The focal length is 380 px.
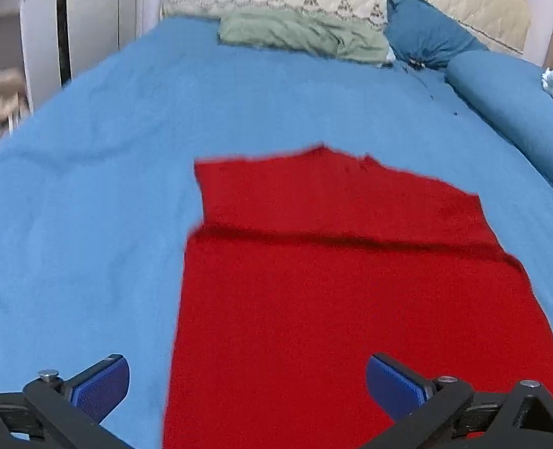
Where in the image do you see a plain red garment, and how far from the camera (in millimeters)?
[354,306], 354 millimeters

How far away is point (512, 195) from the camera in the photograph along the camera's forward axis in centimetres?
64.6

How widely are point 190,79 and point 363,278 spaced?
2.180 ft

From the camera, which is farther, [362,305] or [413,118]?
[413,118]

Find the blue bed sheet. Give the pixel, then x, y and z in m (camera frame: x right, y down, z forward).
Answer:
(49, 225), at (-0.256, -0.006, 0.373)

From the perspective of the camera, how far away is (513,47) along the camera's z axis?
1465mm

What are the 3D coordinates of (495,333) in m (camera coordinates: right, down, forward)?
(0.243, 0.111, 0.348)

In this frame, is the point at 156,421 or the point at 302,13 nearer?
the point at 156,421

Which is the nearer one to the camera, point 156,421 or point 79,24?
point 156,421

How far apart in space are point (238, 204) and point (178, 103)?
358mm

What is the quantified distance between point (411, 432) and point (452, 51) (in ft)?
5.530

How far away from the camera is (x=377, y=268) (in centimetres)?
40.0

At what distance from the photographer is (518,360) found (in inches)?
12.71

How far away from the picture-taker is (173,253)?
0.376 m

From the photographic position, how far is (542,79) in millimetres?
954

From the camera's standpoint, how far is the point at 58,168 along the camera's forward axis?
17.97 inches

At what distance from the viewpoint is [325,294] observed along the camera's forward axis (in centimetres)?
36.2

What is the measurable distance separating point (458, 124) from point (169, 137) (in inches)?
29.71

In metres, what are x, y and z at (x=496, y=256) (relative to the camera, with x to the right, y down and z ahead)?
(0.306, 0.035, 0.458)
